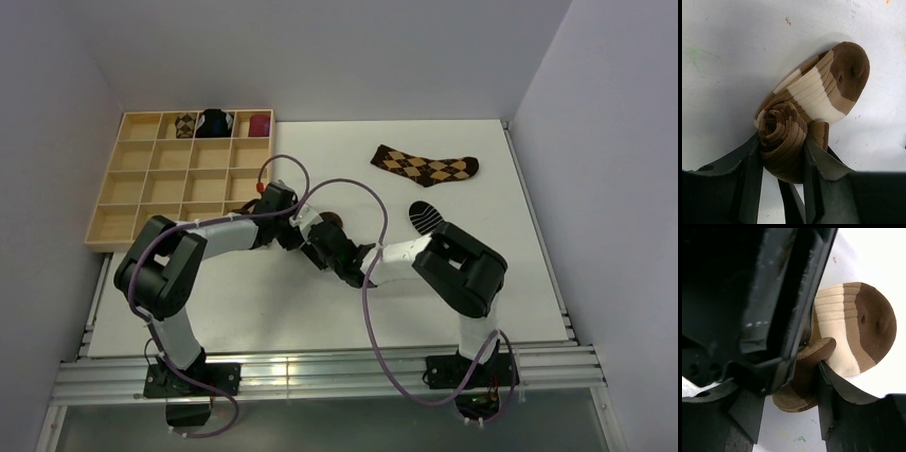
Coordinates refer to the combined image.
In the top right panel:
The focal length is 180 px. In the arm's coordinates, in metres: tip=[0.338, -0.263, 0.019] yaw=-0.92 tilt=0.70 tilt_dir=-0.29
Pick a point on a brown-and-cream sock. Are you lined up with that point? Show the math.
Brown-and-cream sock: at (829, 89)
Where the gripper would land if lowered vertically: (776, 127)
Offset right in the image ≈ 0.038 m
Offset up in the image ≈ 0.034 m
Image right, in the arm's axes = (cos(yaw), sin(yaw)) = (cos(-0.92), sin(-0.92)) = (0.606, -0.796)
Image up, in the arm's axes = (-sin(yaw), cos(yaw)) = (0.796, 0.606)
Move = offset right * image right + offset up * image up = 0.038 * (0.606, -0.796) + 0.034 * (0.796, 0.606) = (0.050, -0.010) m
Target = tip + move = (0.338, -0.263) + (0.050, -0.010) = (0.388, -0.273) m
Distance to move = sqrt(0.050^2 + (-0.010)^2) = 0.051 m
Lined up (within 0.02 m)? 0.051 >= 0.02, so no
